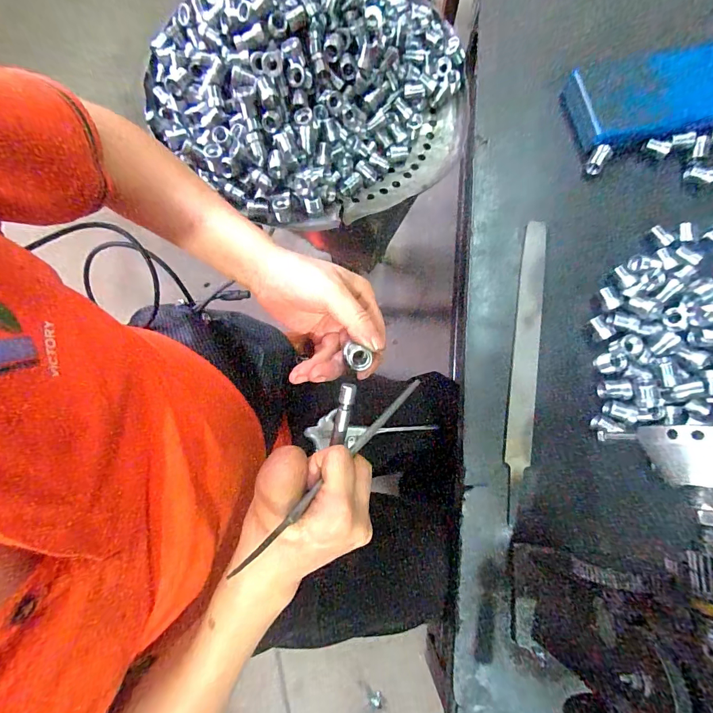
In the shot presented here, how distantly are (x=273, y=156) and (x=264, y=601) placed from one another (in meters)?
0.42

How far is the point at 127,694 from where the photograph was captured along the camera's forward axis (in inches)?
9.79

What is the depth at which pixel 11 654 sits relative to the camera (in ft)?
0.55

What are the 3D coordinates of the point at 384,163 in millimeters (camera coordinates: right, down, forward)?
(34, -237, 479)

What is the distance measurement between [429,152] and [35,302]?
45.3 cm

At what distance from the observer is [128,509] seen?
238 millimetres

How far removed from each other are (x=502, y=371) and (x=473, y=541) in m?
0.16

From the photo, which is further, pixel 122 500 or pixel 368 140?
pixel 368 140

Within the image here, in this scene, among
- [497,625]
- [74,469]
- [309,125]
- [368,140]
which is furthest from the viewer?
[368,140]

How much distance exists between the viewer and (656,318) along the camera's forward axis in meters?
0.37

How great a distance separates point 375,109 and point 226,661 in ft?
1.83

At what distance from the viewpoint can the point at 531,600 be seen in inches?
13.38

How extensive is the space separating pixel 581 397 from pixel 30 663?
432 mm

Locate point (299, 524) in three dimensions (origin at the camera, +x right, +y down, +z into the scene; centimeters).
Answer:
(-3.4, 10.1, 23.5)

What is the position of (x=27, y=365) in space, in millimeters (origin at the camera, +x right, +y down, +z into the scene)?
(-165, 5, 196)

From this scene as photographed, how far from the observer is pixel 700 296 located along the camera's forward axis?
0.37 meters

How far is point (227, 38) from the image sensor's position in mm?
428

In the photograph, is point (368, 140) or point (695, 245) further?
point (368, 140)

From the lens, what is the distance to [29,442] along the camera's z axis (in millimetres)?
184

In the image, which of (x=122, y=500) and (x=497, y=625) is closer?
(x=122, y=500)

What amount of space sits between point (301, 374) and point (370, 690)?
930mm

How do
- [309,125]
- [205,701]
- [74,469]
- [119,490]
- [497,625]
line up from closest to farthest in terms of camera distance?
[74,469], [119,490], [205,701], [497,625], [309,125]

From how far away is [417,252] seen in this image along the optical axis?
1.03m
